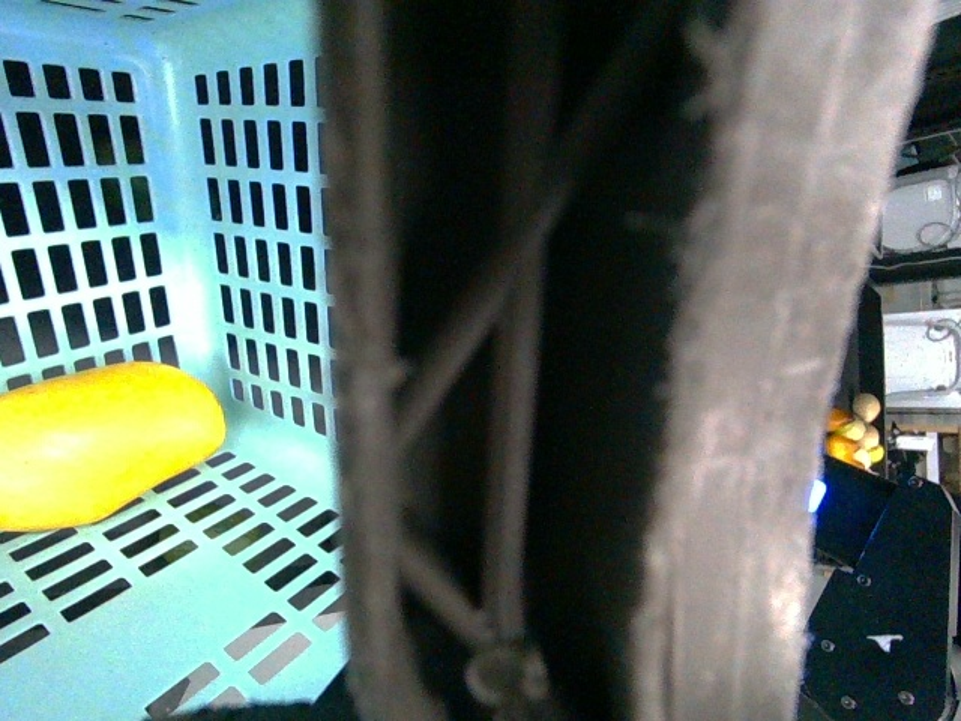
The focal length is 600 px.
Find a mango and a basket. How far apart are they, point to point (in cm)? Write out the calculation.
Mango: pixel (95, 442), depth ≈ 25.1 cm
Basket: pixel (257, 226), depth ≈ 28.8 cm
Gap across the image ≈ 11.4 cm
Depth gap = 28.8 - 25.1 = 3.7 cm
Total distance = sqrt(gap across the image^2 + depth gap^2) = sqrt(11.4^2 + 3.7^2) = 12.0 cm
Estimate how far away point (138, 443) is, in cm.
26.4
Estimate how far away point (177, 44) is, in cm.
26.4
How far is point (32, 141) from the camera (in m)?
0.25
